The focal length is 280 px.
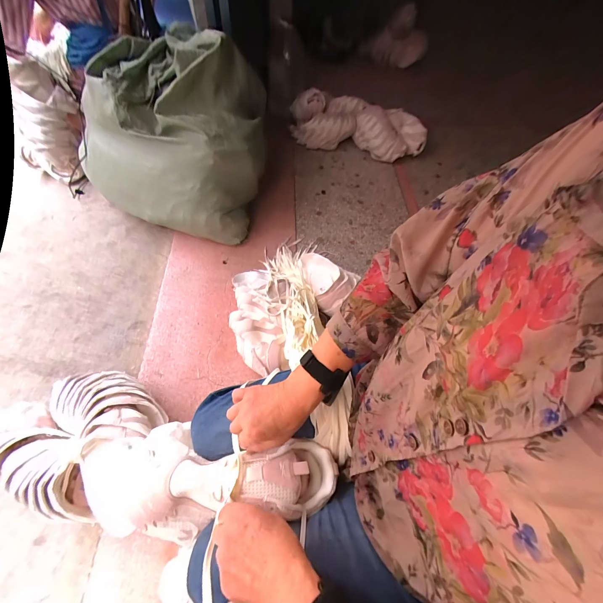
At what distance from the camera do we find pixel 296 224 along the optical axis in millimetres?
1268

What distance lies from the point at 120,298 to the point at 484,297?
44.69 inches

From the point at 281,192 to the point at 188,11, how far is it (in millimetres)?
1622

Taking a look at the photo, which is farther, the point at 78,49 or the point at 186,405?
the point at 78,49

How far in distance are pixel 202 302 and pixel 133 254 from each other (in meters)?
0.394

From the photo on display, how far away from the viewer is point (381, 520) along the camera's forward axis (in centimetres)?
34.2

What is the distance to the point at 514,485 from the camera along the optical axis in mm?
166

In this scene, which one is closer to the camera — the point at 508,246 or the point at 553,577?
the point at 553,577

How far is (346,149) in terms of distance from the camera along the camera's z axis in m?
1.588

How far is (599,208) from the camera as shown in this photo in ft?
0.488

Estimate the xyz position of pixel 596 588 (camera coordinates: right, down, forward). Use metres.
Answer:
(0.132, 0.129, 0.126)

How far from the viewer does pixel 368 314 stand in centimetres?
32.9

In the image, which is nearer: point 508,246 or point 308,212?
point 508,246

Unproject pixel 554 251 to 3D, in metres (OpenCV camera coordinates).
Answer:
(0.151, -0.030, 0.168)

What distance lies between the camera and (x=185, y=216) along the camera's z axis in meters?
1.009

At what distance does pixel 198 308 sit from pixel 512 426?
0.975m

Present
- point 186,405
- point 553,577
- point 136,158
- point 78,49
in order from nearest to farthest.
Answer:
point 553,577 → point 186,405 → point 136,158 → point 78,49

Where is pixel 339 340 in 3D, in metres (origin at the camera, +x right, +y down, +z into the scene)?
(0.046, 0.047, 0.338)

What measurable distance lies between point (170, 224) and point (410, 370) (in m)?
1.083

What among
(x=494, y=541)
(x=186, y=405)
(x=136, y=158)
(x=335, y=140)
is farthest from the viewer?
(x=335, y=140)

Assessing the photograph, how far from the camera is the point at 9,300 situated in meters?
1.042

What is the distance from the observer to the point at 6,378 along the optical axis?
89.8 cm

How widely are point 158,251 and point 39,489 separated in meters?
0.823
